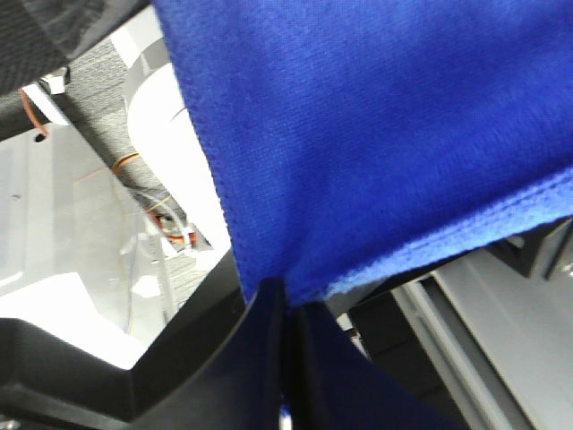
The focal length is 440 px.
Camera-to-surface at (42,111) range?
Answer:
0.842 m
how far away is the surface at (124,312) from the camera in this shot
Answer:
0.779 m
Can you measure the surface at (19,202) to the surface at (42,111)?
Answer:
0.217 m
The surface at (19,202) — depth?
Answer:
0.711 m
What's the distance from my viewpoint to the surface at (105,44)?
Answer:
0.868 m
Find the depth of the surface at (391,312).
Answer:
0.314 m
